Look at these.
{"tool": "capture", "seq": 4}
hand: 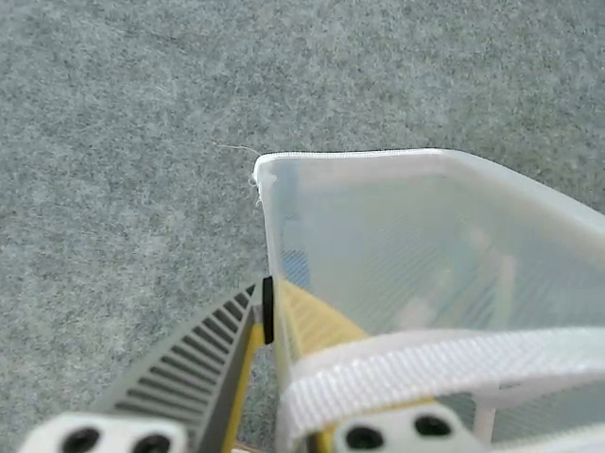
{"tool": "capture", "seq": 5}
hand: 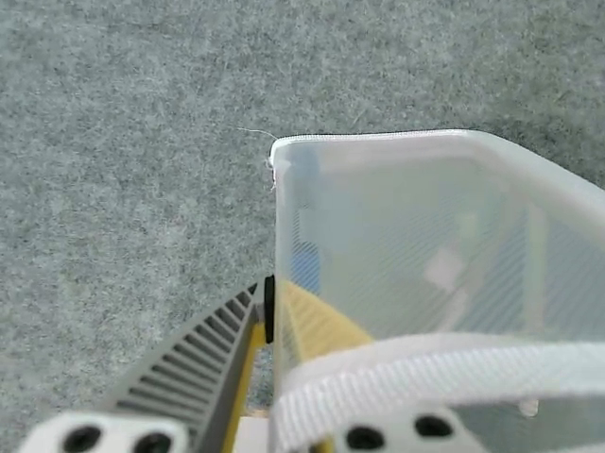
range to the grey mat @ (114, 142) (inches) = 10
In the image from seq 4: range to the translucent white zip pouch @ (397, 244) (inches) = 8
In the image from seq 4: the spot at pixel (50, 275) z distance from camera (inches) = 10
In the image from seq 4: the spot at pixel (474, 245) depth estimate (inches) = 8
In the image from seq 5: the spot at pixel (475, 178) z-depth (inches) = 8
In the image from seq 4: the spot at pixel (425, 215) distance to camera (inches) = 8
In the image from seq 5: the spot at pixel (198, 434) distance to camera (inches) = 2
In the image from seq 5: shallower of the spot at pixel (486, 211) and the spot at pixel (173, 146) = spot at pixel (486, 211)
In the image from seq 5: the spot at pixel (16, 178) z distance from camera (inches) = 10
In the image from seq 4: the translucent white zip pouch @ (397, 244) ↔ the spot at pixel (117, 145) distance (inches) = 7
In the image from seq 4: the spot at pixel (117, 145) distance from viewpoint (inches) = 10
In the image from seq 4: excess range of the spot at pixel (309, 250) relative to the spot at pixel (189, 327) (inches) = 5
